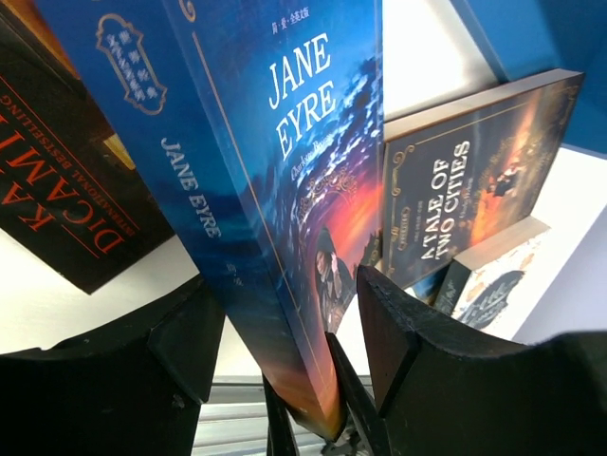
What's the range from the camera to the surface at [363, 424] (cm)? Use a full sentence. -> From the lens, the surface at [363, 424] is about 15.5 centimetres away.
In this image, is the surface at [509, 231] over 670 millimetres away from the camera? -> no
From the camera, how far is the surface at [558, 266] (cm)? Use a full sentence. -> The range from the camera to the surface at [558, 266] is 59.3 centimetres.
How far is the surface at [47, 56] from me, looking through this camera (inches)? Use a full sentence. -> The z-distance from the camera to the surface at [47, 56] is 5.2 inches.
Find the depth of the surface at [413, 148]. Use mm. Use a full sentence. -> The estimated depth of the surface at [413, 148] from the camera is 234 millimetres.
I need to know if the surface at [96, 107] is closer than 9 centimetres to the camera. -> no
